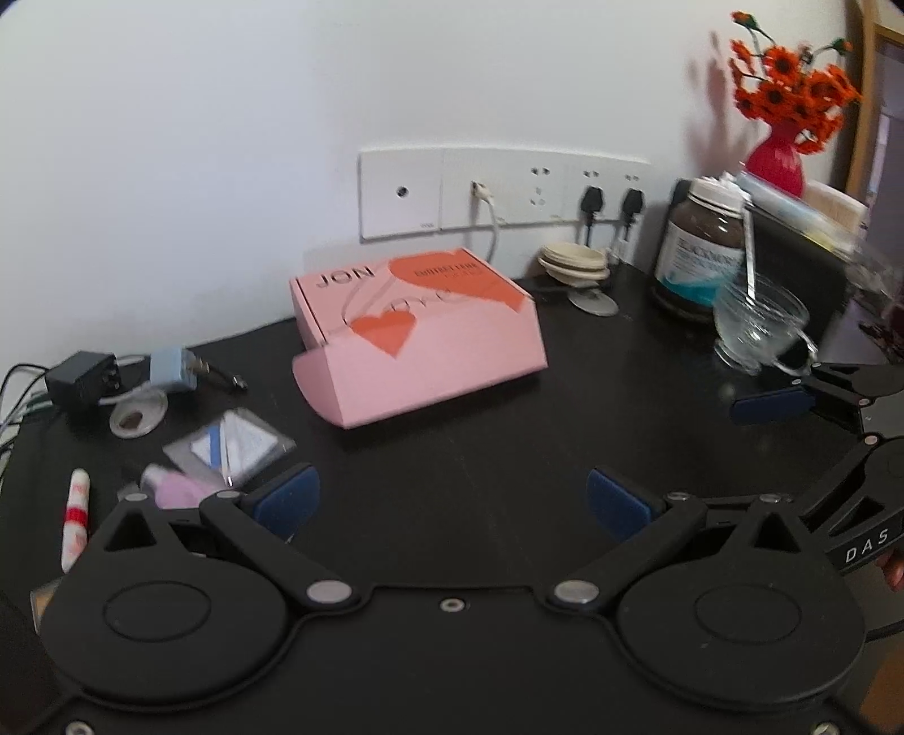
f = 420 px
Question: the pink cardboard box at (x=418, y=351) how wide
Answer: Around 19.0 cm

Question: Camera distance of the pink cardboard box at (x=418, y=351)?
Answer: Around 29.3 cm

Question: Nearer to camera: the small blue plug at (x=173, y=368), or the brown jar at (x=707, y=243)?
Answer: The small blue plug

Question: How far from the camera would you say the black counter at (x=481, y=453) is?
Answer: Around 28.1 cm

